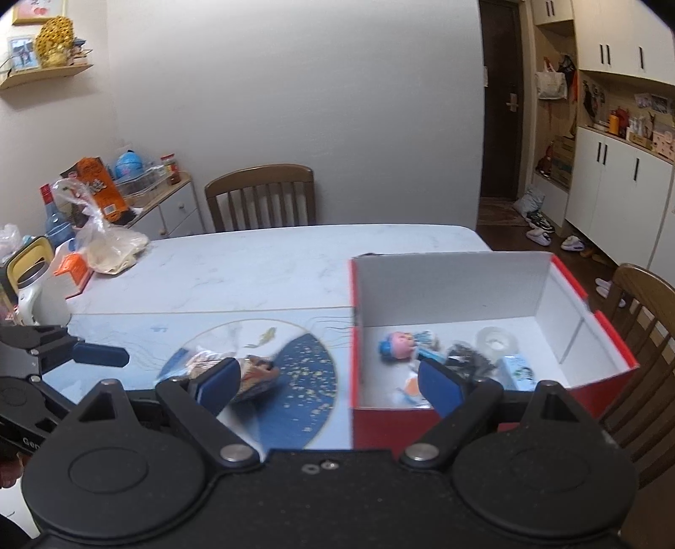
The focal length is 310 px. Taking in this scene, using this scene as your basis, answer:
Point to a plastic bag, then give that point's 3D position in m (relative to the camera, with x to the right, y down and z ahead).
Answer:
(109, 248), at (-0.506, -0.105, 0.589)

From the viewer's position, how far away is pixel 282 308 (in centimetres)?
45.1

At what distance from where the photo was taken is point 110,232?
59.3 centimetres

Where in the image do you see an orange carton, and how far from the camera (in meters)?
[74, 268], 0.536 meters

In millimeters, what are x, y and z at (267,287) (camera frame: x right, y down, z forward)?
(-100, -11, 499)

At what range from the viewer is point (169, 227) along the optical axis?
1.062 meters

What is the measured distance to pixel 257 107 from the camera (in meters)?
1.039

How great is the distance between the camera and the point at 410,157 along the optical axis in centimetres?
114.2

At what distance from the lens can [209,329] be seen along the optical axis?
419 millimetres

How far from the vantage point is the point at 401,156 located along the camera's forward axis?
1.142 meters

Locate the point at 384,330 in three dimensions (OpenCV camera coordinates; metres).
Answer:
(0.069, 0.045, 0.393)

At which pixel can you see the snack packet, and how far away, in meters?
(253, 373), 0.303 meters

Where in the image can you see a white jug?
(42,295)

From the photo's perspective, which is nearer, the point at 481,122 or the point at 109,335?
the point at 109,335

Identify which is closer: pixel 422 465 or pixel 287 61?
pixel 422 465

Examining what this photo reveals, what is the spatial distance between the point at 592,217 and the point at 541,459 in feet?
8.048

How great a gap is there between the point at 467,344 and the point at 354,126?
1.026 m

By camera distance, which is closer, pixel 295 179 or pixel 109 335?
pixel 109 335

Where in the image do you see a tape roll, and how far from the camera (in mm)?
(496, 338), 349 mm

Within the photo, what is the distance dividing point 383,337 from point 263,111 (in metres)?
1.059

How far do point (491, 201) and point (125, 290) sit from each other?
3.009m

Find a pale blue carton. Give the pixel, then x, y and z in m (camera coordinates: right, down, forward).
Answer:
(520, 371), at (0.199, 0.080, 0.279)

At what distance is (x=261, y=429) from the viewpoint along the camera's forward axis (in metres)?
0.281
